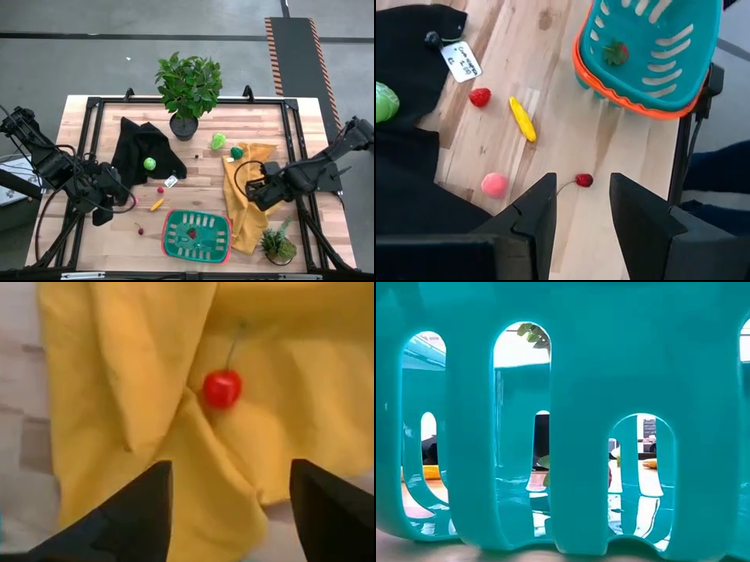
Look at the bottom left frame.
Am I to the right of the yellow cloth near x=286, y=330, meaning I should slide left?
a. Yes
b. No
b
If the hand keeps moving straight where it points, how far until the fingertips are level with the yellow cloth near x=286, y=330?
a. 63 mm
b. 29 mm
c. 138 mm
c
